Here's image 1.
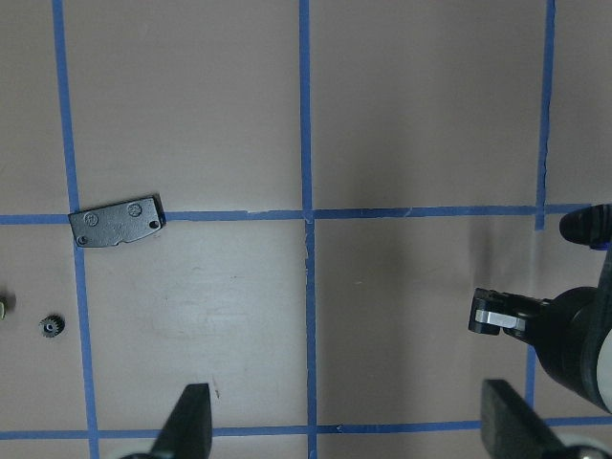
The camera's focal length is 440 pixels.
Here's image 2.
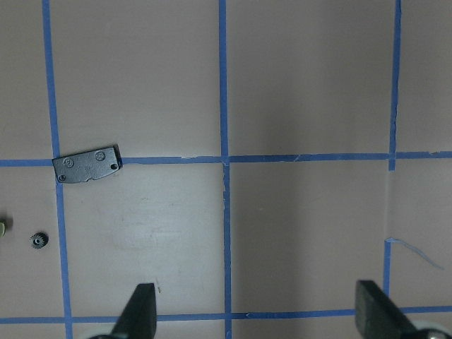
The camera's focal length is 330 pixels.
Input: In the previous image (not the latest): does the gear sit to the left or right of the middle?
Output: Left
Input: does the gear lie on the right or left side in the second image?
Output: Left
